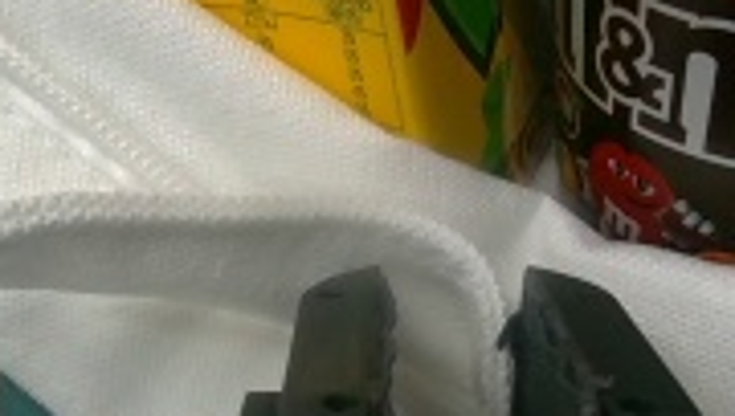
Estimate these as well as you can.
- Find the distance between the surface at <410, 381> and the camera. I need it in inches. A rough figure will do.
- 4 inches
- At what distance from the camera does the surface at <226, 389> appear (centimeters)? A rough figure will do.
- 9 centimeters
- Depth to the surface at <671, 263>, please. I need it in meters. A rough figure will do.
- 0.09 meters
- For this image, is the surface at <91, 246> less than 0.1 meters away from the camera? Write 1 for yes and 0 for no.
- 1
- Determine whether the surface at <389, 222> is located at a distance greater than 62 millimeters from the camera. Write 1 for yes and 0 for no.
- 1
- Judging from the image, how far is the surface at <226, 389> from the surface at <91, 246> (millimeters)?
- 21 millimeters
